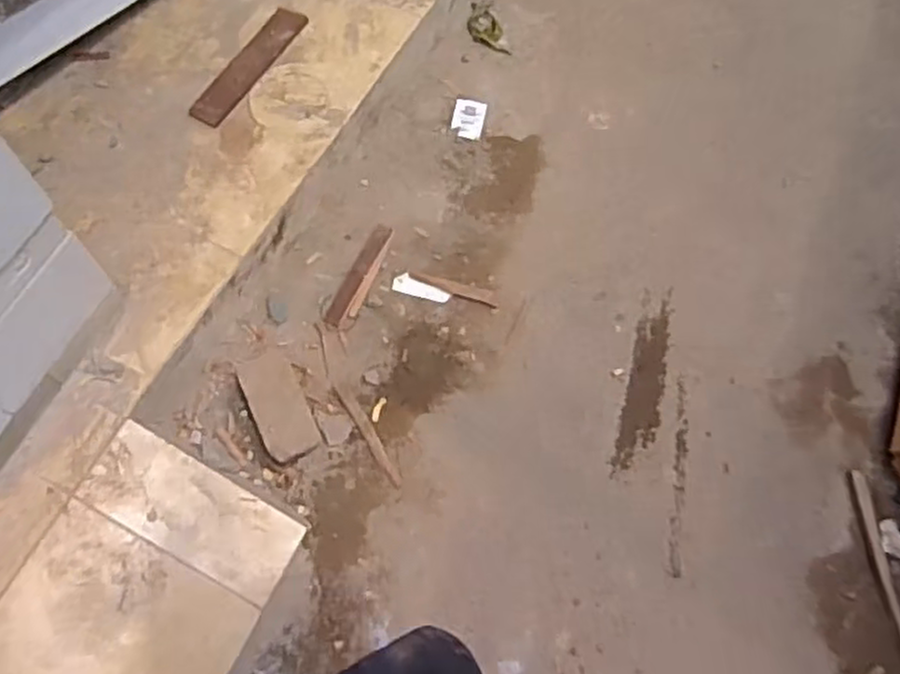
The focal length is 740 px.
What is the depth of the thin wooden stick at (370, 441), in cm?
149.2
